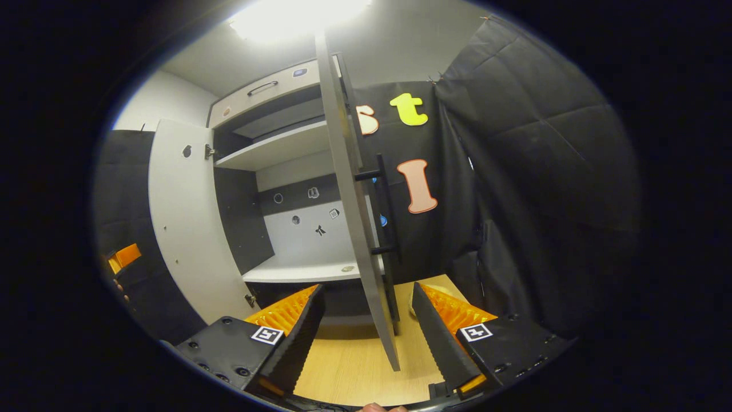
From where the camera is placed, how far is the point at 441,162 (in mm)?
976

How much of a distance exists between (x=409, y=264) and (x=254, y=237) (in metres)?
0.832

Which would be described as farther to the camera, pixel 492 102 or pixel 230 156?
pixel 492 102

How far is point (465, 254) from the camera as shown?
946mm

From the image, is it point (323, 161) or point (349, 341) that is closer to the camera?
point (349, 341)

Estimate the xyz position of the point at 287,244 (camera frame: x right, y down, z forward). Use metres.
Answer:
(-0.356, 0.170, 0.758)

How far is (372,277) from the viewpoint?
0.181m

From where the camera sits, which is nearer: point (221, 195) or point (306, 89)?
point (306, 89)

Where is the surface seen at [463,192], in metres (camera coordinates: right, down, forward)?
(0.542, -0.115, 0.936)

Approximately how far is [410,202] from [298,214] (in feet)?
1.930

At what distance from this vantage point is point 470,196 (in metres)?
0.912

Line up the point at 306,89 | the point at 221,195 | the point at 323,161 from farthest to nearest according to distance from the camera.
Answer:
the point at 323,161 → the point at 221,195 → the point at 306,89

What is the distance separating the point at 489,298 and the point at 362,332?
757 millimetres

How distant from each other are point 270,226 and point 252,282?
305 millimetres

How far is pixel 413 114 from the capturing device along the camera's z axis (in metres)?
0.953

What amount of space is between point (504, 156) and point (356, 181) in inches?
29.24

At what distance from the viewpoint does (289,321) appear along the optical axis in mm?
85

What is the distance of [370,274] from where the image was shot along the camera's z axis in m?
0.181

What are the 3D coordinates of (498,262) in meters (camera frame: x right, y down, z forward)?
(0.703, 0.316, 0.770)

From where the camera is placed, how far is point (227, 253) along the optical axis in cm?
46.4

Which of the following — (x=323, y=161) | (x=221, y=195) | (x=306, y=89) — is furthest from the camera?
(x=323, y=161)

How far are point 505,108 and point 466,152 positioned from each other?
0.441 m

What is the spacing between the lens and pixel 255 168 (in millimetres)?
682
